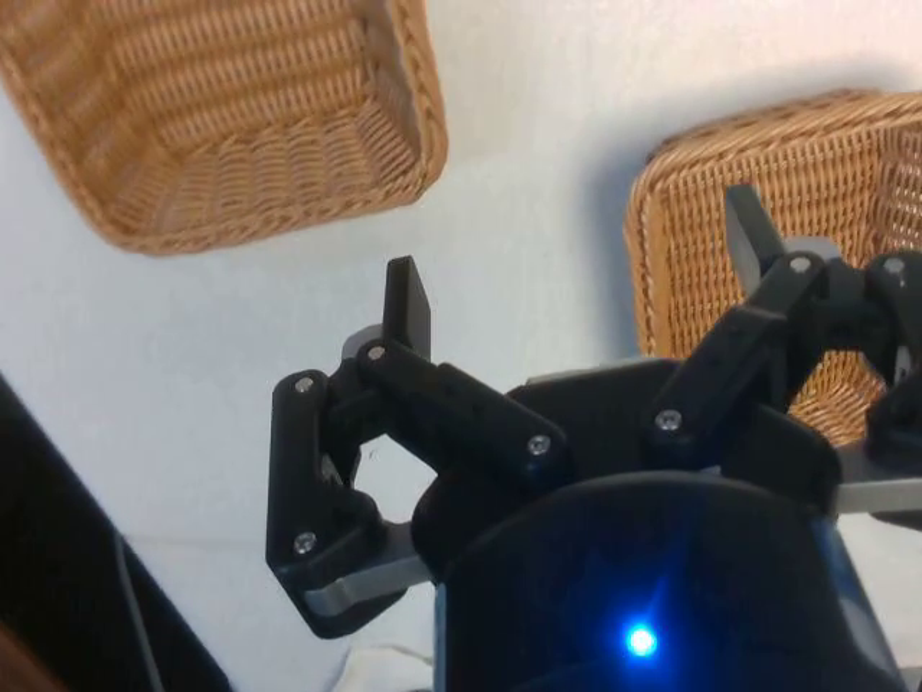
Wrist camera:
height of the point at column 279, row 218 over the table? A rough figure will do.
7 cm
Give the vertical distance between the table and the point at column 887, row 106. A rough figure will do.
5 cm
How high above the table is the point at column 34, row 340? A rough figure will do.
0 cm
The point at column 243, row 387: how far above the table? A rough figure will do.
0 cm
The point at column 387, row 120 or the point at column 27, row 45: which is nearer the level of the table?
the point at column 387, row 120
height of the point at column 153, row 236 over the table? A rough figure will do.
6 cm
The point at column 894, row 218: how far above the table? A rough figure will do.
2 cm
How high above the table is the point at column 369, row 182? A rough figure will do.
6 cm
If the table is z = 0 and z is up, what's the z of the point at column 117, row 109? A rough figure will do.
2 cm
